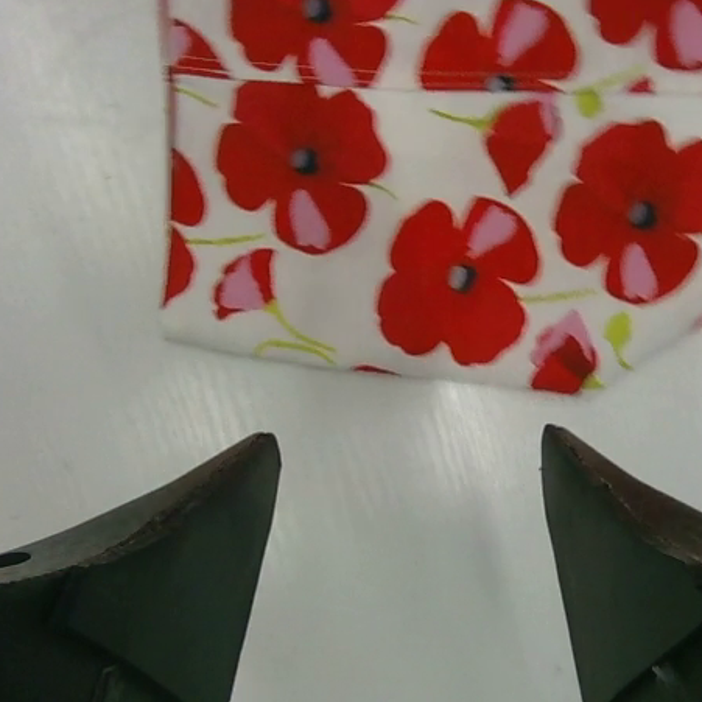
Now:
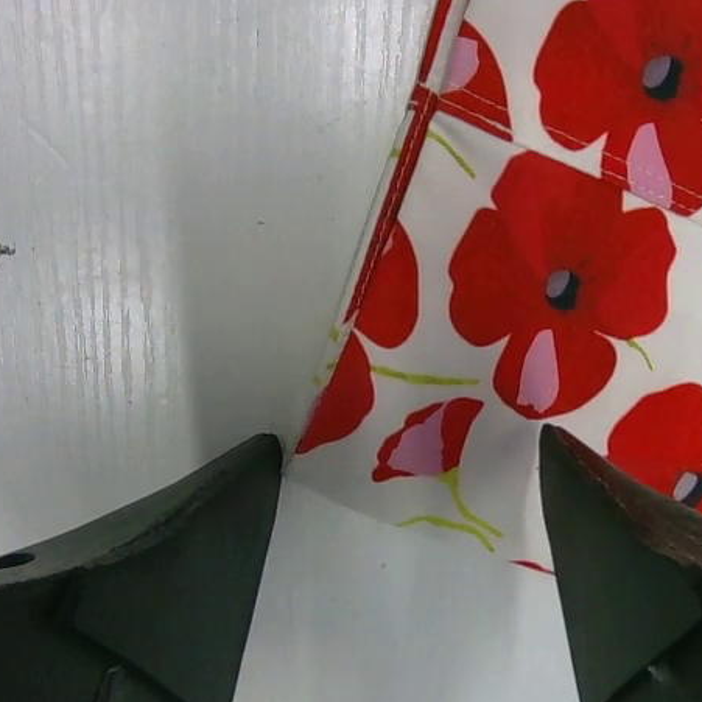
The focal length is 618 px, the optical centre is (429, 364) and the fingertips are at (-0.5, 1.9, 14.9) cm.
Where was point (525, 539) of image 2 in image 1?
[355, 349]
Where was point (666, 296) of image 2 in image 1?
[381, 144]
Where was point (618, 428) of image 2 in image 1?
[393, 251]
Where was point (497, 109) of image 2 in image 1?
[213, 62]
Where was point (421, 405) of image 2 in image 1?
[230, 258]
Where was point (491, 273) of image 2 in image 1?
[248, 163]
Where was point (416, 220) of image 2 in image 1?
[184, 144]
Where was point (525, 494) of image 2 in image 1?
[338, 313]
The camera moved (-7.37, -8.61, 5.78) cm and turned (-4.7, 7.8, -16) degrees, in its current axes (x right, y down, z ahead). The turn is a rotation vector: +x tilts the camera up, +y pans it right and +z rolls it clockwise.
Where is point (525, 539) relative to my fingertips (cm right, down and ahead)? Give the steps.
Same point in image 1: (355, 349)
Lens distortion: small
Corrected for the turn = (355, 349) rotated by (4.7, -7.8, 16) degrees = (282, 265)
Parallax in y = 265 - 539 = -274 px
Pixels from centre = 265 - 364 = -99 px
Depth = (focal length * move down - pixels from centre * move ahead) / parallax = (618 * (-8.61) - (-99) * 5.78) / (-274) = (-5320.98 - (-572.22)) / (-274) = -4748.76 / (-274) = 17.3 cm
Right of the camera = (x - centre x) * depth / focal length = (525 - 429) * 17.3 / 618 = 2.7 cm
Down from the camera = (y - centre y) * depth / focal length = (539 - 364) * 17.3 / 618 = 4.9 cm
Offset = (right, down, depth) - fingertips = (2.7, 4.9, 17.3) - (-0.5, 1.9, 14.9) = (3.2, 3.0, 2.4) cm
Is that point where the fingertips would close? no
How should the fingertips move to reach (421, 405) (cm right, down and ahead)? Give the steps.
Same point in image 1: (230, 258)
Lens distortion: small
Corrected for the turn = (230, 258) rotated by (4.7, -7.8, 16) degrees = (176, 131)
Parallax in y = 131 - 405 = -274 px
Pixels from centre = 131 - 364 = -233 px
Depth = (focal length * move down - pixels from centre * move ahead) / parallax = (618 * (-8.61) - (-233) * 5.78) / (-274) = (-5320.98 - (-1346.74)) / (-274) = -3974.24 / (-274) = 14.5 cm
Right of the camera = (x - centre x) * depth / focal length = (421 - 429) * 14.5 / 618 = -0.2 cm
Down from the camera = (y - centre y) * depth / focal length = (405 - 364) * 14.5 / 618 = 1.0 cm
Offset = (right, down, depth) - fingertips = (-0.2, 1.0, 14.5) - (-0.5, 1.9, 14.9) = (0.3, -0.9, -0.4) cm
Is that point where the fingertips would close? yes
